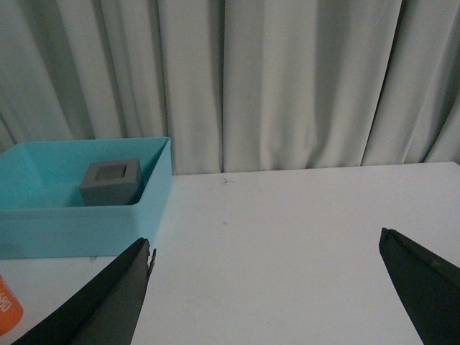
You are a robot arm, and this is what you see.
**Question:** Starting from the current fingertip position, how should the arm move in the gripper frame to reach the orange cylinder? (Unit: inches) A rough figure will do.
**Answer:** Left by 11 in, down by 10 in, forward by 6 in.

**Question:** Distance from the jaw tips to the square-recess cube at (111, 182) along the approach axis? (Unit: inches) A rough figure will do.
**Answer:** 13 in.

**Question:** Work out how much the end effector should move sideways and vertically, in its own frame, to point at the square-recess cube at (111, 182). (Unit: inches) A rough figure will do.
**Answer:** Left by 8 in, down by 7 in.

